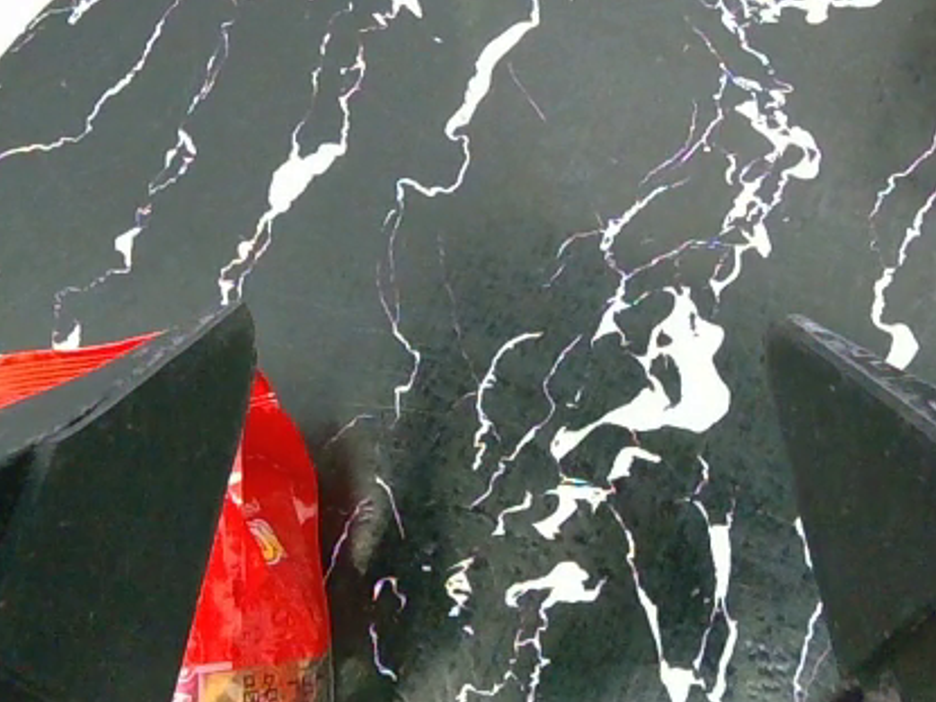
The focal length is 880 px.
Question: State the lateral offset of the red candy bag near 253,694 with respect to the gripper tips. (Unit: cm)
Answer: left by 4.7 centimetres

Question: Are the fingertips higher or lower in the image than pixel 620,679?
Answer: higher

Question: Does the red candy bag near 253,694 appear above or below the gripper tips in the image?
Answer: below

